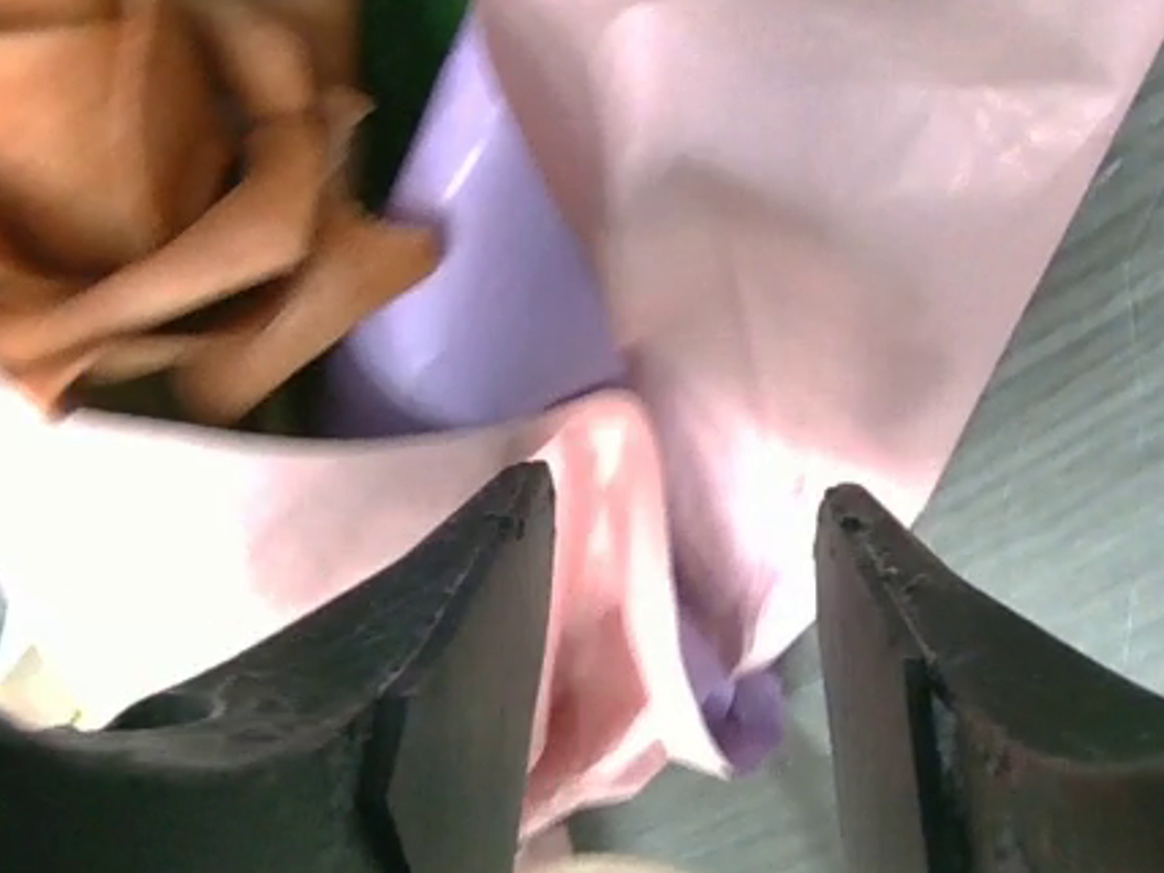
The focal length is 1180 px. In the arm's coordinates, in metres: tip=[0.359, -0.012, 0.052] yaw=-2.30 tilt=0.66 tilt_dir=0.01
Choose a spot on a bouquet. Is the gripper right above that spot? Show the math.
Bouquet: at (460, 88)
Spot straight below the gripper: (738, 441)
Error right in the picture ≈ -0.007 m
Error up in the picture ≈ 0.054 m
Picture right, in the arm's axes = (cos(yaw), sin(yaw)) = (cos(-2.30), sin(-2.30)) = (-0.666, -0.746)
Picture up, in the arm's axes = (-sin(yaw), cos(yaw)) = (0.746, -0.666)
Move = error right · picture right + error up · picture up = -0.007 · (-0.666, -0.746) + 0.054 · (0.746, -0.666) = (0.045, -0.031) m
Target = tip + move = (0.359, -0.012) + (0.045, -0.031) = (0.404, -0.043) m
Distance to move = √(0.045² + (-0.031)²) = 0.055 m
Lined up (within 0.02 m)? 0.055 ≥ 0.02, so no
